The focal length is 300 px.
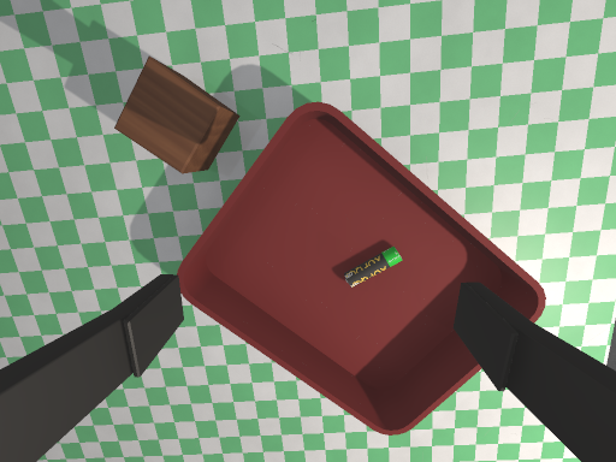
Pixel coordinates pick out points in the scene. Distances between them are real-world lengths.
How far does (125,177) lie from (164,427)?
0.896 ft

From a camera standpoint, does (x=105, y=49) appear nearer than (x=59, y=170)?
Yes

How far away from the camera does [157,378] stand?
0.310 meters

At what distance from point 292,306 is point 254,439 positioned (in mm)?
172

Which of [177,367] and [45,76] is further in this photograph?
[177,367]

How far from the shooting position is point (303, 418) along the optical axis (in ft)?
1.040

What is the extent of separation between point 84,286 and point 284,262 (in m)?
0.197

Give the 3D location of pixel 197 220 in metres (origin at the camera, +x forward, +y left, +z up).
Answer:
(0.265, 0.099, 0.009)

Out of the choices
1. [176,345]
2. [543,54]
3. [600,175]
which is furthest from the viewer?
[176,345]

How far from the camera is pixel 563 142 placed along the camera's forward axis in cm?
23.8

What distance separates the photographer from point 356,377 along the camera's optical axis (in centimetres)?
29.8

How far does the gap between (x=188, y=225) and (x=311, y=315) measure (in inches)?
5.56

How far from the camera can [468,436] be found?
316 millimetres

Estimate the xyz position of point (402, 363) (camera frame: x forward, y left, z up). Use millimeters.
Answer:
(292, -93, -132)

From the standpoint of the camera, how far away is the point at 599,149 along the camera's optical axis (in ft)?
0.784

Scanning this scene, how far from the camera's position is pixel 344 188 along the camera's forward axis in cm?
25.1

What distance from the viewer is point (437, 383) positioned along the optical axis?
25.7cm
